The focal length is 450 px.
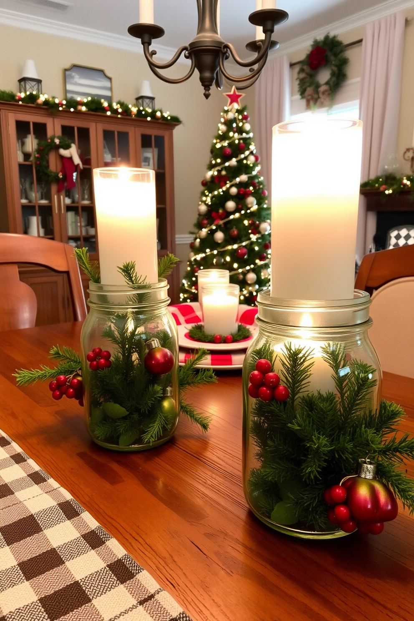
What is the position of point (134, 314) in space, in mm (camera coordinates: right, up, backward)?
(-79, -4, -490)

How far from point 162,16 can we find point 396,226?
8.01ft

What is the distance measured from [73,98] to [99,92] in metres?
0.41

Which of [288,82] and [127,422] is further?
[288,82]

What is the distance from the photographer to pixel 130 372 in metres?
0.48

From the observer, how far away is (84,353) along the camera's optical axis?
51 cm

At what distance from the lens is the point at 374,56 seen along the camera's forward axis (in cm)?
349

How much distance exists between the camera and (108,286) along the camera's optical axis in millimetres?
485

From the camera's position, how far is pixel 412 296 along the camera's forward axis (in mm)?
1011

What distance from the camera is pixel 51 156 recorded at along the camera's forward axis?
10.8ft

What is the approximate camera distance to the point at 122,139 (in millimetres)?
3594

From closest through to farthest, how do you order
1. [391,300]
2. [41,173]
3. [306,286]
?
1. [306,286]
2. [391,300]
3. [41,173]

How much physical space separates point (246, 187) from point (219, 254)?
45 cm

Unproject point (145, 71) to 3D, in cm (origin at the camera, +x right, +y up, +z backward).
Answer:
(-56, 217, -410)

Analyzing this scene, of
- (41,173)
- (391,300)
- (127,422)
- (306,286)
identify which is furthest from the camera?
(41,173)

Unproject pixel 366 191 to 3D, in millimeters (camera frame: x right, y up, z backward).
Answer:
(1266, 947, -3586)

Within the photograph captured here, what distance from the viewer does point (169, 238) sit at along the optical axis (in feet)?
12.9

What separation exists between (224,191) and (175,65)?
2.25 metres

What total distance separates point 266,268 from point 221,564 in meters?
2.61

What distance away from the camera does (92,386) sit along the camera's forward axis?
1.62 ft

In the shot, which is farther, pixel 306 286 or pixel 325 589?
pixel 306 286

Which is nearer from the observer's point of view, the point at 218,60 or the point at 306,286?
the point at 306,286

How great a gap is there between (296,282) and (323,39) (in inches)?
162
